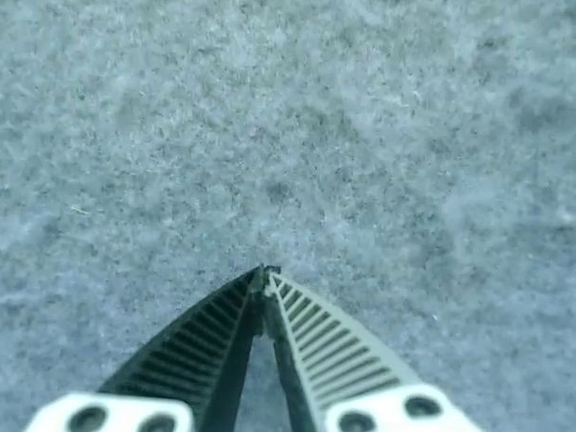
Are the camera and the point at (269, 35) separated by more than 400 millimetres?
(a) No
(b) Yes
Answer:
(a)
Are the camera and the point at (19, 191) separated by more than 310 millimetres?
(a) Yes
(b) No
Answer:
(b)
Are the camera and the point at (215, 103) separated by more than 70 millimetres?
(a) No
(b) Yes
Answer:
(b)
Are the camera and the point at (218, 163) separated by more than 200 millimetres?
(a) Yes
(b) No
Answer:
(b)
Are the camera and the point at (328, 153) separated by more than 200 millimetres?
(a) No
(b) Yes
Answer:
(a)
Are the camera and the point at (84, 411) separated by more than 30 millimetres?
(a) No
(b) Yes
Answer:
(b)
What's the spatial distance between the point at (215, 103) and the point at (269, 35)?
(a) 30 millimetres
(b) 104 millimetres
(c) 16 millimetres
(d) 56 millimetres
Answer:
(a)
